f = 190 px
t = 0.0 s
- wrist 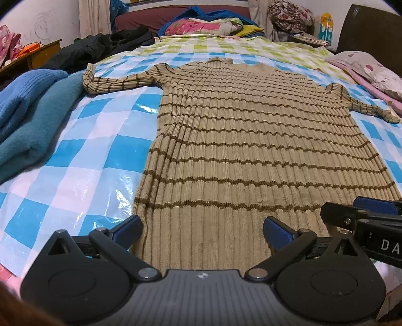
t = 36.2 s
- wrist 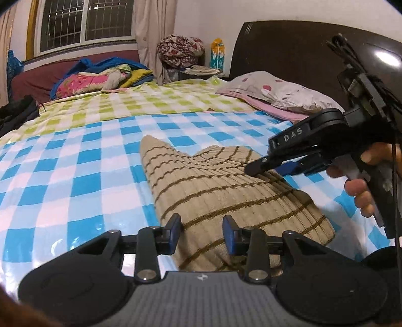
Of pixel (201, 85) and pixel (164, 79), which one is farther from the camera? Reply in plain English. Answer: I'd go with pixel (164, 79).
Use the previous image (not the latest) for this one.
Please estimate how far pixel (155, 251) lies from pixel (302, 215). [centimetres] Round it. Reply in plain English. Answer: Looks like 13 centimeters.
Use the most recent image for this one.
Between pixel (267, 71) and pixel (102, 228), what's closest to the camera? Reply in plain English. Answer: Pixel (102, 228) sits closer.
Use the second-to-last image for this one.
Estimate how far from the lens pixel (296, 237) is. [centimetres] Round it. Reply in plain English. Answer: 9 centimeters.
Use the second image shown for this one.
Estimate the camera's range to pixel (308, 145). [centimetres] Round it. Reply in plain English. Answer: 16 centimeters, roughly.
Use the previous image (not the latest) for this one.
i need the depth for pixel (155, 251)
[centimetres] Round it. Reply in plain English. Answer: 13 centimeters, roughly.
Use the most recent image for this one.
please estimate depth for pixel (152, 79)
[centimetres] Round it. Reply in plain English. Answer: 174 centimeters.
